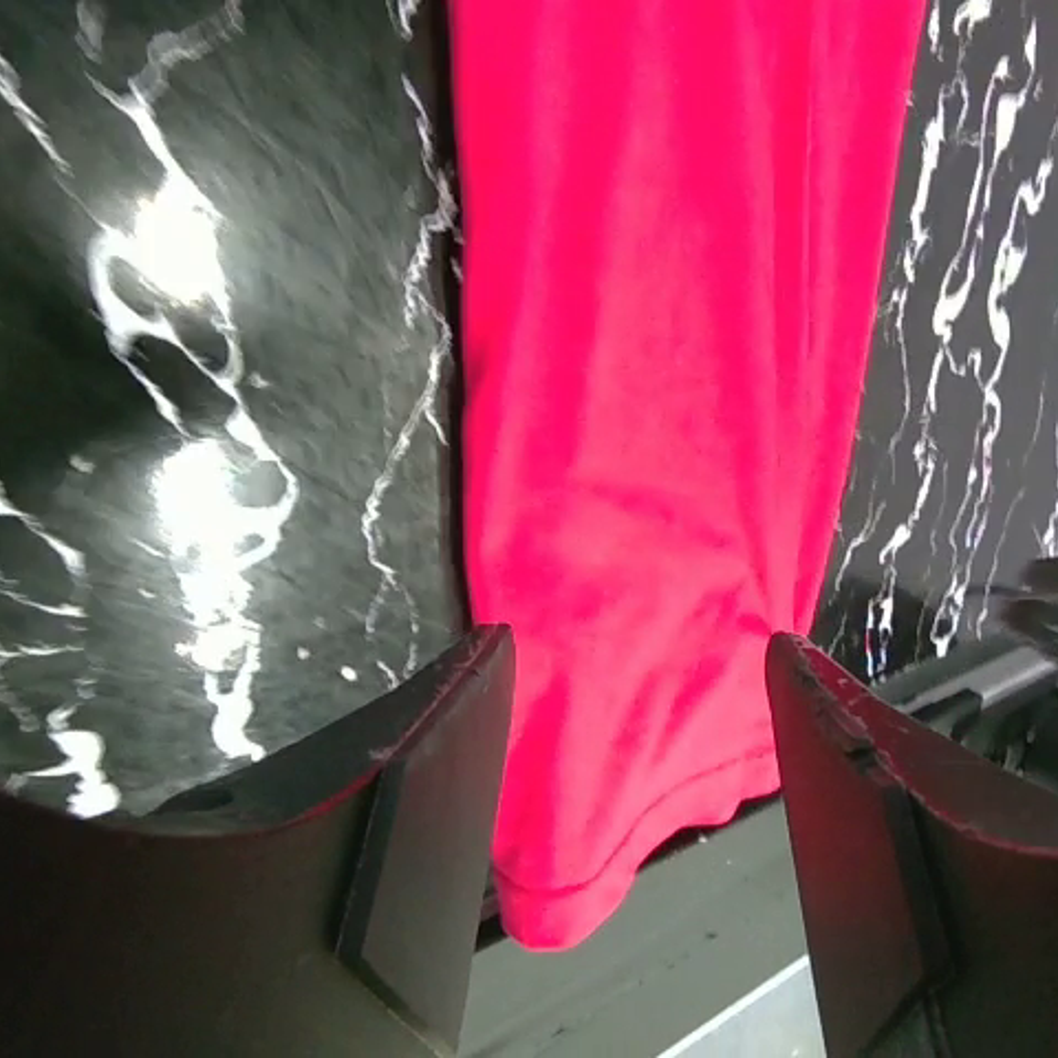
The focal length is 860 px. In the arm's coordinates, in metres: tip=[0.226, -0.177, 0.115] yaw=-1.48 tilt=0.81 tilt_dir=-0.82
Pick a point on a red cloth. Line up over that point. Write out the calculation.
Red cloth: at (679, 164)
Where the gripper would land: (385, 485)
Error right in the image ~ 0.090 m
Error up in the image ~ 0.078 m
Image right, in the arm's axes = (cos(yaw), sin(yaw)) = (cos(-1.48), sin(-1.48)) = (0.091, -0.996)
Image up, in the arm's axes = (-sin(yaw), cos(yaw)) = (0.996, 0.091)
Move = error right * image right + error up * image up = 0.090 * (0.091, -0.996) + 0.078 * (0.996, 0.091) = (0.086, -0.083) m
Target = tip + move = (0.226, -0.177) + (0.086, -0.083) = (0.312, -0.260) m
Distance to move = sqrt(0.086**2 + (-0.083)**2) = 0.120 m
Lined up already (within 0.02 m)? 0.120 >= 0.02, so no
